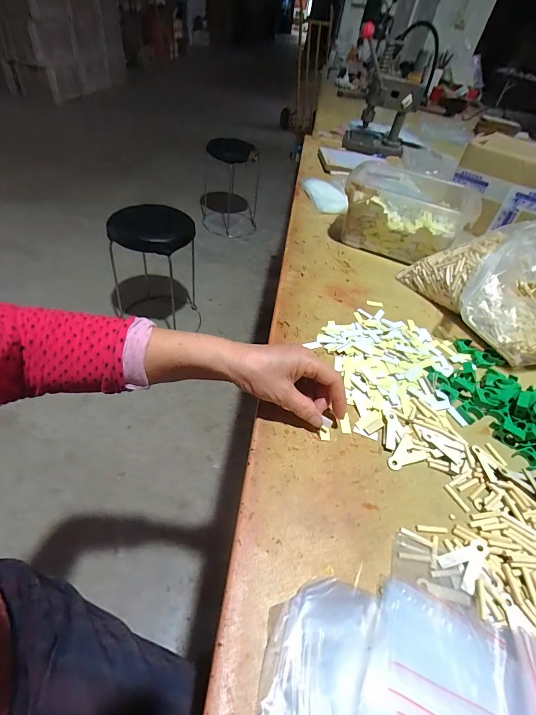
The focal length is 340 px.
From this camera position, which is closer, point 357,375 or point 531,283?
point 357,375

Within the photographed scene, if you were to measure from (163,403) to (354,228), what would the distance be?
0.835 meters

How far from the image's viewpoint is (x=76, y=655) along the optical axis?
1.001 feet

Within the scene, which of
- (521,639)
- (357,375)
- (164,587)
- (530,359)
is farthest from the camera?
(164,587)

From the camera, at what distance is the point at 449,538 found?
1.033 feet

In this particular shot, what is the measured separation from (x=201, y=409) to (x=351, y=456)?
0.883m

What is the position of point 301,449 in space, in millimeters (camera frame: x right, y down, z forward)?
(36, 98, 360)

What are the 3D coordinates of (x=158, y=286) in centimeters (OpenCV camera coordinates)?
(-53.7, -34.8, 166.1)

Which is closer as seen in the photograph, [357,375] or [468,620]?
[468,620]

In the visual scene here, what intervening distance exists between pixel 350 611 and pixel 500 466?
0.232 meters

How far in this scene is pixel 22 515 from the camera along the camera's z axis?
2.907ft

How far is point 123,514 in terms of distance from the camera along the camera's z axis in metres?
0.943

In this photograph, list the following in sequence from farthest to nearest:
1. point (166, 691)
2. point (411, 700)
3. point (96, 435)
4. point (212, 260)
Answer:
1. point (212, 260)
2. point (96, 435)
3. point (166, 691)
4. point (411, 700)

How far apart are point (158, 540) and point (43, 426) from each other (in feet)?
1.694

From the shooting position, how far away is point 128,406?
3.728 ft

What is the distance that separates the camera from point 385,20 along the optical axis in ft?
6.192

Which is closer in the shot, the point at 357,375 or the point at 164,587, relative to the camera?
the point at 357,375

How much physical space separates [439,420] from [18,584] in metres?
0.495

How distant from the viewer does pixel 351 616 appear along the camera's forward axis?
10.36 inches

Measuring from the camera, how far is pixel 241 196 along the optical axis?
2221 mm

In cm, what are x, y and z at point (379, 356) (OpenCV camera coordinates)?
(15.0, -0.1, 45.5)

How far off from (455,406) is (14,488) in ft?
3.627

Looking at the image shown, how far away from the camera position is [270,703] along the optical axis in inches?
8.82
